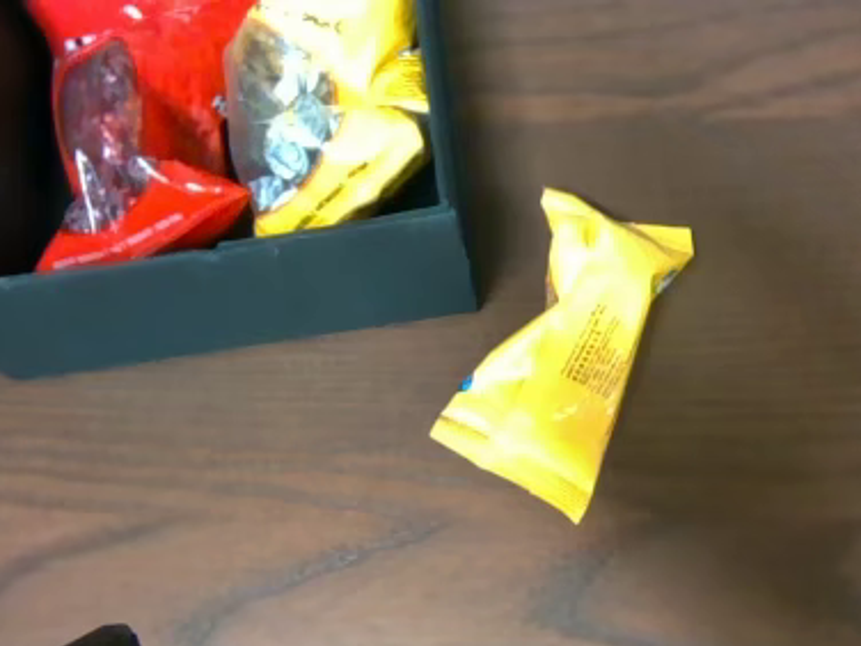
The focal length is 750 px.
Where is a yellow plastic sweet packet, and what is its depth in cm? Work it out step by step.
Pixel: (527, 422)
Edges: (505, 477), (613, 222)
Size in pixels = sqrt((613 - 505)^2 + (477 - 222)^2) = 277 px
Actual size ≈ 10.4 cm
Distance from the camera = focal length * actual size / size in pixels = 750 * 10.4 / 277 = 28.2 cm
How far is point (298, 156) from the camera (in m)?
0.279
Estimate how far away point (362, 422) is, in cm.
30.4
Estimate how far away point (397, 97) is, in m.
0.289
